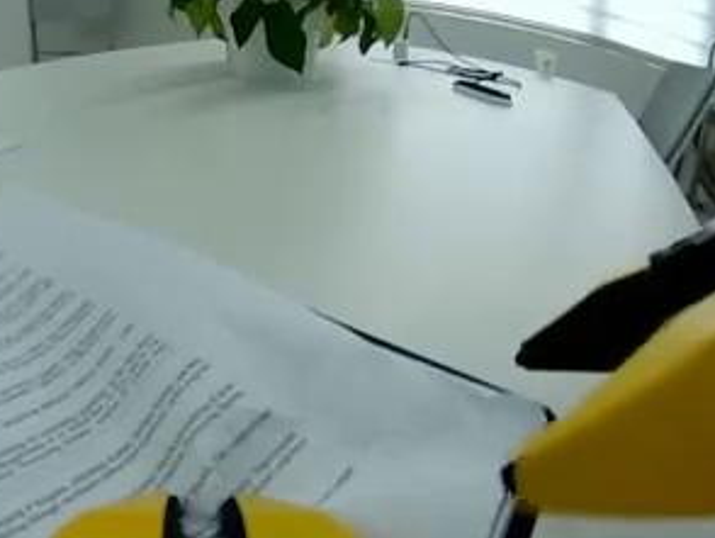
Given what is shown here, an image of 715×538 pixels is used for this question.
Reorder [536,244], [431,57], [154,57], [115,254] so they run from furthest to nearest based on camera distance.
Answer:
[431,57] > [154,57] > [536,244] > [115,254]

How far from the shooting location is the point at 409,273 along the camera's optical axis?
255 millimetres

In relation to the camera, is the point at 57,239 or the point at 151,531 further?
the point at 57,239

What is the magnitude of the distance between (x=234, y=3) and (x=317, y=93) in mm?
169

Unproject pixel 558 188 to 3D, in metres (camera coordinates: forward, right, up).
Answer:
(0.425, 0.181, 0.067)

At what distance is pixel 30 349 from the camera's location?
0.148 meters

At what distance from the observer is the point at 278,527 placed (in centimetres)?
9.0

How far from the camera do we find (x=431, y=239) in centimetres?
29.4

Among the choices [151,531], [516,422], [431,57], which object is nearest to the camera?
[151,531]

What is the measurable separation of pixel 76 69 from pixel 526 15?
1873mm

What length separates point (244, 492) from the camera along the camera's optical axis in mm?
118

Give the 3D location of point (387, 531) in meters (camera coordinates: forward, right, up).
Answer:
(0.115, 0.011, -0.064)

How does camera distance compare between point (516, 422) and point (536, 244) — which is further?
point (536, 244)

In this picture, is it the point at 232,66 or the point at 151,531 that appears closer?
the point at 151,531

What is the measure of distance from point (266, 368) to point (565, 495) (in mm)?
107

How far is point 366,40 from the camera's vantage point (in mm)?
760

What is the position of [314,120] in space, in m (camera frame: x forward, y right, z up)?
(0.515, -0.039, 0.153)

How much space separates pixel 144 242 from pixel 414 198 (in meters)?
0.188

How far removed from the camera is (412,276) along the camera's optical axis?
254 millimetres

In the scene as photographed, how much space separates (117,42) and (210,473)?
10.697 ft

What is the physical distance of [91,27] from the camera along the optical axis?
2.708 m

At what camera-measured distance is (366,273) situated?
24.9 centimetres

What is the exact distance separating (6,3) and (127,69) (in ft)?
7.145
